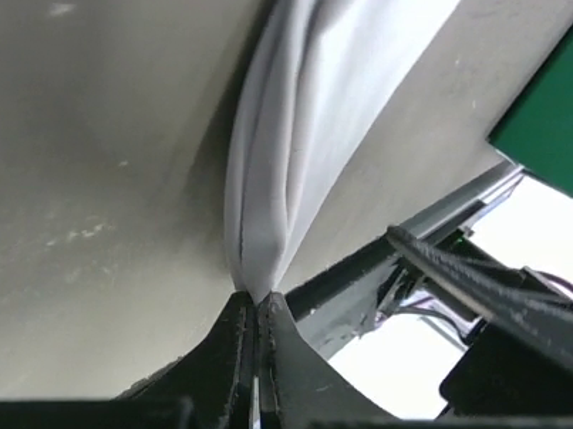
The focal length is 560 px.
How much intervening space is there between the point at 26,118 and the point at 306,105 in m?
0.076

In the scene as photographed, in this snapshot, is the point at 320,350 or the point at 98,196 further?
the point at 320,350

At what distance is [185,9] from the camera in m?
0.105

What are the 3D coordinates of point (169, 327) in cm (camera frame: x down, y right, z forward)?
(4.0, -4.1, 19.3)

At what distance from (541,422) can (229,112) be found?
115 millimetres

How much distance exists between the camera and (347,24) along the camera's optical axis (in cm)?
14.7

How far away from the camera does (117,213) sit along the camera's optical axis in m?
0.128

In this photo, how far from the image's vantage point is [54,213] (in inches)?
4.38

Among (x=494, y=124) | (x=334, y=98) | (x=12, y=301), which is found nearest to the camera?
(x=12, y=301)

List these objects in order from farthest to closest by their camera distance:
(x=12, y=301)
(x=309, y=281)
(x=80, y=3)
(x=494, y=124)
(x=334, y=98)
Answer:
1. (x=494, y=124)
2. (x=309, y=281)
3. (x=334, y=98)
4. (x=12, y=301)
5. (x=80, y=3)

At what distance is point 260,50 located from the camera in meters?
0.130

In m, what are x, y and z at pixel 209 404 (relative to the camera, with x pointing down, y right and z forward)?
(0.026, -0.011, 0.074)

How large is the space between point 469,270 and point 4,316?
0.458 ft

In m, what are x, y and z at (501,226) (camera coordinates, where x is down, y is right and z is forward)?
(0.018, 0.309, 0.820)

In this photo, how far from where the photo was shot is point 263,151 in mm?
141

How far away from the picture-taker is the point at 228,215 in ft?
0.468

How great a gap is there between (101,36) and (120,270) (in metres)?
0.069

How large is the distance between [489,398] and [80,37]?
7.77 inches

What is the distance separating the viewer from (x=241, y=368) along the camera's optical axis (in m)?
0.091

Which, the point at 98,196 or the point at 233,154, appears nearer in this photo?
the point at 98,196

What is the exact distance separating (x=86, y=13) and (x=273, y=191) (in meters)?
0.068

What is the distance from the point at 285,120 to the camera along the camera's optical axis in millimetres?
142

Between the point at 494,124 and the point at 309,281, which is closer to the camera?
the point at 309,281
